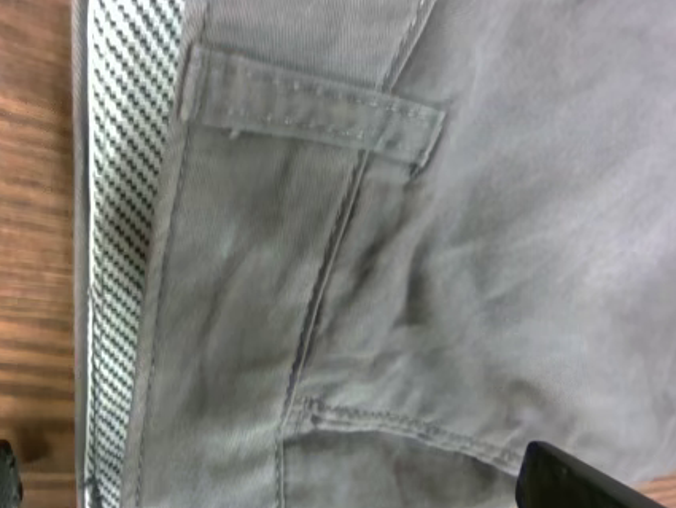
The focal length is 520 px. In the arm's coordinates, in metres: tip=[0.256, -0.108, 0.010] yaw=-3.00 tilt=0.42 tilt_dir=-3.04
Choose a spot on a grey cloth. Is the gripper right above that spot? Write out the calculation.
Grey cloth: at (465, 254)
Where the gripper would land: (230, 400)
Offset right in the picture: about 0.062 m
Offset up in the picture: about 0.023 m
Picture right, in the arm's axes = (cos(yaw), sin(yaw)) = (cos(-3.00), sin(-3.00)) = (-0.990, -0.141)
Picture up, in the arm's axes = (-sin(yaw), cos(yaw)) = (0.141, -0.990)
Move = offset right * picture right + offset up * picture up = 0.062 * (-0.990, -0.141) + 0.023 * (0.141, -0.990) = (-0.058, -0.032) m
Target = tip + move = (0.256, -0.108) + (-0.058, -0.032) = (0.198, -0.140) m
Distance to move = sqrt((-0.058)^2 + (-0.032)^2) = 0.066 m
Lined up (within 0.02 m)? 0.066 >= 0.02, so no
